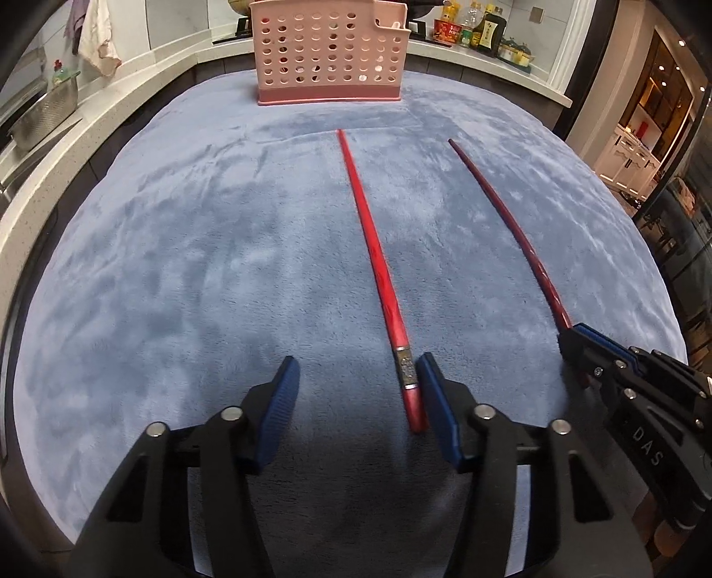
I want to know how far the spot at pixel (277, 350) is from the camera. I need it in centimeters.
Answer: Depth: 12.0 cm.
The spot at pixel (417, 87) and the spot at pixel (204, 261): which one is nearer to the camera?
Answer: Closer: the spot at pixel (204, 261)
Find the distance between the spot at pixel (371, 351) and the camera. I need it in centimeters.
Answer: About 12.3 cm.
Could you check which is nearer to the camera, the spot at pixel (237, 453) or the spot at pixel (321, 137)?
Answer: Should be the spot at pixel (237, 453).
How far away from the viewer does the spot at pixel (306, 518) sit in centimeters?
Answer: 8.2 cm, roughly.
